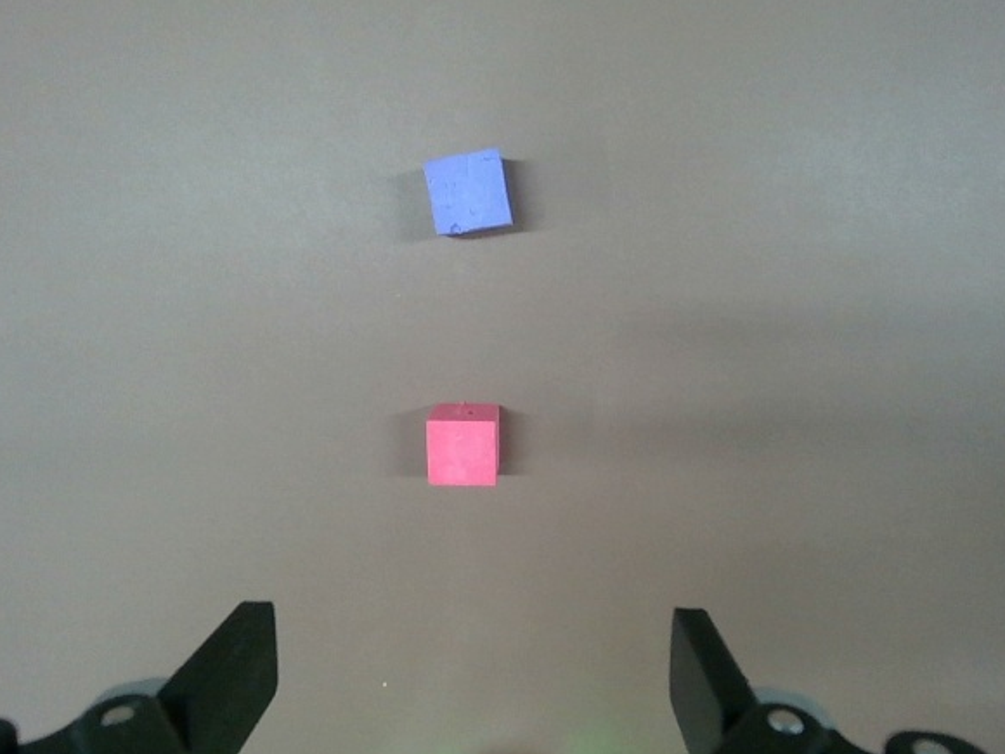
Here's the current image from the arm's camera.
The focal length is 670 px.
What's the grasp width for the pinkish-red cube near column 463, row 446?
0.065 meters
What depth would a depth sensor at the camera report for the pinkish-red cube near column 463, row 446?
0.584 meters
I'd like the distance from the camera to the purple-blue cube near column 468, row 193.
0.537 meters
